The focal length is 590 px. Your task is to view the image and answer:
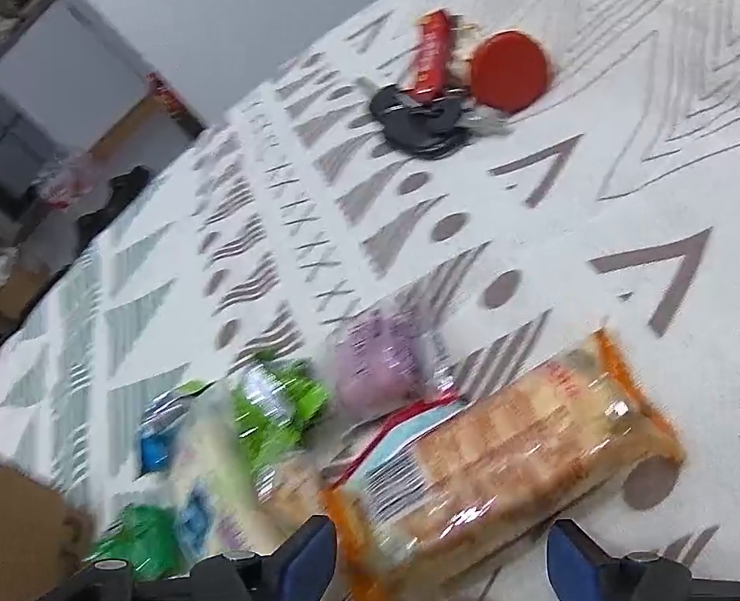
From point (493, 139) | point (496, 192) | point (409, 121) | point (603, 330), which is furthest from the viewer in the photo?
point (409, 121)

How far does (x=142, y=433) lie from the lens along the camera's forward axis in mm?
259

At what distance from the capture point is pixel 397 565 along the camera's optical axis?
148mm

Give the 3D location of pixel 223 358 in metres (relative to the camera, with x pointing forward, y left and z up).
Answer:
(0.294, 0.075, -0.028)

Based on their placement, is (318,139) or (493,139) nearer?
(493,139)

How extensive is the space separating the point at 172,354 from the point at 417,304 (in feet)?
0.542

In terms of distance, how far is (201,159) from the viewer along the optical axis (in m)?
0.478

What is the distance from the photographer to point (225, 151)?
452 mm

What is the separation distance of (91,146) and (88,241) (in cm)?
95.2

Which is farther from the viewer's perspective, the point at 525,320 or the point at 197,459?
the point at 197,459

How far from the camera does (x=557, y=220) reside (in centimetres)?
22.1

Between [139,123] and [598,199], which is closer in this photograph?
[598,199]

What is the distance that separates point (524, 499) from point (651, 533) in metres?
0.038

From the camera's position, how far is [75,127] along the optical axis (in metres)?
2.385

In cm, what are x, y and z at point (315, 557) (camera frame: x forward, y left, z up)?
(11.1, 1.2, -5.1)

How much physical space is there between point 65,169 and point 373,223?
2465 millimetres

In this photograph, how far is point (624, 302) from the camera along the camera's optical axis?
18.4 centimetres

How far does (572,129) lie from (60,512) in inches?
12.51

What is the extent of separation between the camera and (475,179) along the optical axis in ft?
0.870

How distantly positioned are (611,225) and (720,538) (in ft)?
0.399

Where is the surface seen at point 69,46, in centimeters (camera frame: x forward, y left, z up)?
(214.9, 131.3, 113.3)

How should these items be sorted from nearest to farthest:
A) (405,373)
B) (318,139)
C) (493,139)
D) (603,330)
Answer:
(603,330) → (405,373) → (493,139) → (318,139)

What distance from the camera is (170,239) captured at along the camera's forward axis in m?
0.420
